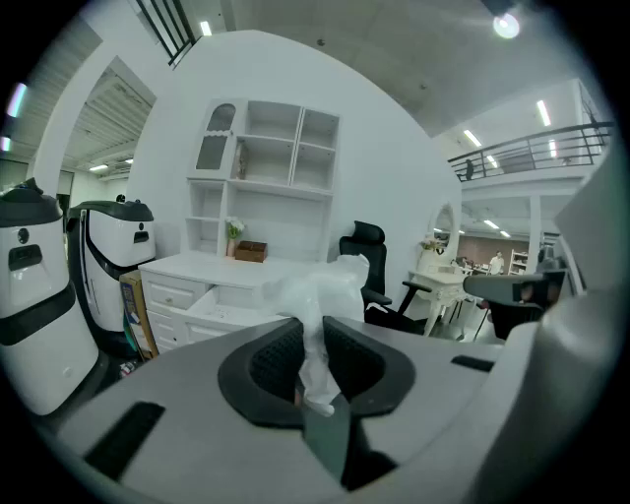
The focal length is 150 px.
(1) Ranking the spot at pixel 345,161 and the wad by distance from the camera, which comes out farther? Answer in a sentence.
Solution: The farther one is the spot at pixel 345,161.
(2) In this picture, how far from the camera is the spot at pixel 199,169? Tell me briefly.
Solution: About 723 mm.
